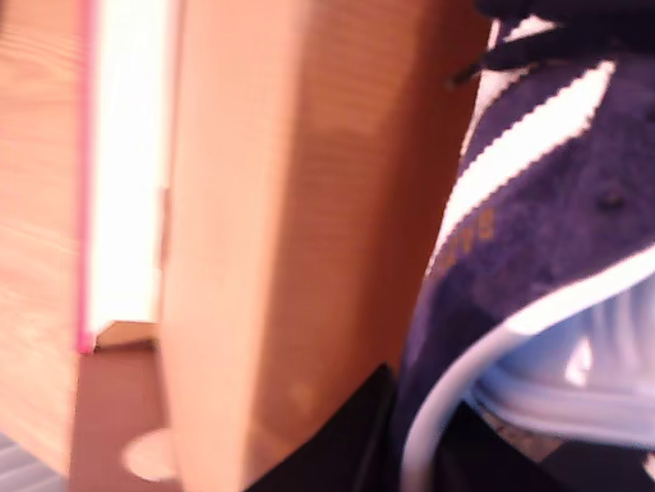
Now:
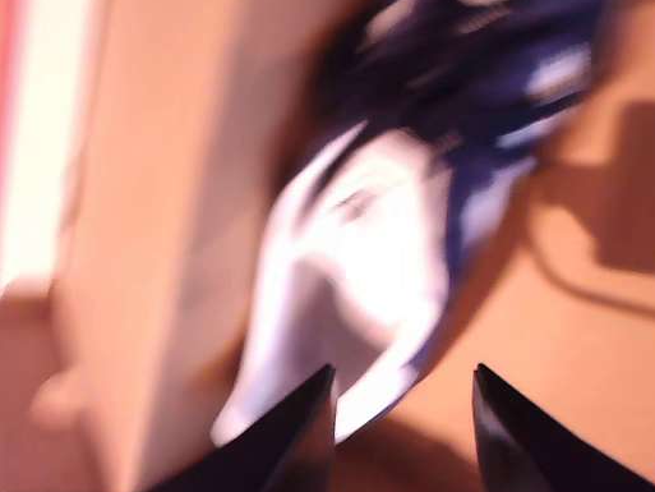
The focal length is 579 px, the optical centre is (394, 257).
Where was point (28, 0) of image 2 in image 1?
[116, 5]
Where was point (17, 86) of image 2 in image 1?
[110, 101]
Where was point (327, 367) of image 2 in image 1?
on the gripper
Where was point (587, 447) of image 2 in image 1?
on the gripper
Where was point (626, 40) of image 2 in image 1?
out of view
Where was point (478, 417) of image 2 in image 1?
on the gripper
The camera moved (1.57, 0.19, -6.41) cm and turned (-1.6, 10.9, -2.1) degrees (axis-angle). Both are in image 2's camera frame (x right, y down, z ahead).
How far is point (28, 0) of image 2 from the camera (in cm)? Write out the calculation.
Same point in image 1: (116, 5)
Lens distortion: small
Without the rotation = (116, 5) rotated by (1.6, -10.9, 2.1) degrees = (-29, -60)
Shift in y = -60 - 0 = -60 px
Pixels from centre = -60 - 257 = -317 px
Depth = (focal length * move down - pixels from centre * move ahead) / shift = (579 * 0.19 - (-317) * (-6.41)) / (-60) = (110.01 - 2031.97) / (-60) = -1921.96 / (-60) = 32.0 cm
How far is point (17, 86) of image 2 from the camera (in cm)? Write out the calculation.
Same point in image 1: (110, 101)
Lens distortion: small
Without the rotation = (110, 101) rotated by (1.6, -10.9, 2.1) degrees = (-39, 49)
Shift in x = -39 - 17 = -56 px
Pixels from centre = -39 - 394 = -433 px
Depth = (focal length * move right - pixels from centre * move ahead) / shift = (579 * 1.57 - (-433) * (-6.41)) / (-56) = (909.03 - 2775.53) / (-56) = -1866.5 / (-56) = 33.3 cm
